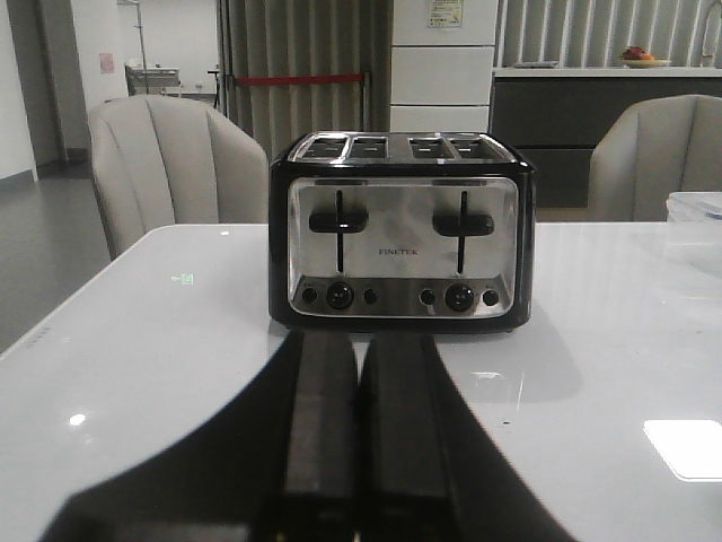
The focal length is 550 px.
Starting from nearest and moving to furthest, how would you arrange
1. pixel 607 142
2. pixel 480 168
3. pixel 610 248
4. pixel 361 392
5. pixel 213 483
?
pixel 213 483 → pixel 361 392 → pixel 480 168 → pixel 610 248 → pixel 607 142

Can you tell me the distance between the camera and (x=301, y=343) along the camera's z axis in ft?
0.360

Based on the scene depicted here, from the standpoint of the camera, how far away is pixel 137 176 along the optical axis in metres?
1.518

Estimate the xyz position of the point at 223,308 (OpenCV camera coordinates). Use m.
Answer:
(-0.156, 0.071, 0.628)

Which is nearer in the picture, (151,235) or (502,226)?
(502,226)

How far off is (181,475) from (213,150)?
1.665 meters

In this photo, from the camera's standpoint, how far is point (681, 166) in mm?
1653

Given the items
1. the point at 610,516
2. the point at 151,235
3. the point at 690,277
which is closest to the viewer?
the point at 610,516

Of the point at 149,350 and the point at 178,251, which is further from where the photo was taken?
the point at 178,251

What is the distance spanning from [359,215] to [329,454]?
0.442 metres

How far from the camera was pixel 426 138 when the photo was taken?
68.6cm

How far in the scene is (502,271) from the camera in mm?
531

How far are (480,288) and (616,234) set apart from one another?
17.81 inches

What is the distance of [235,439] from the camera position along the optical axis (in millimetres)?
78

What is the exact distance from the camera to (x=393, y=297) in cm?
53.8

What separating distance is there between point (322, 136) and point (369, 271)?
239 millimetres

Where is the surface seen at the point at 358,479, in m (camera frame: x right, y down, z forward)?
(0.000, 0.031, 0.075)

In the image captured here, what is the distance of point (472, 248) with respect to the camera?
526mm

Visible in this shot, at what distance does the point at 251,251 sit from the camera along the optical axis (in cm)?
81.6

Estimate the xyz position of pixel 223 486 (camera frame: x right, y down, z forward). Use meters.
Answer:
(-0.017, 0.029, 0.067)

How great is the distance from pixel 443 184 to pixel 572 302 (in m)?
0.247

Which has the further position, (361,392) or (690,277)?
(690,277)

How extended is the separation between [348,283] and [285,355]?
0.435m
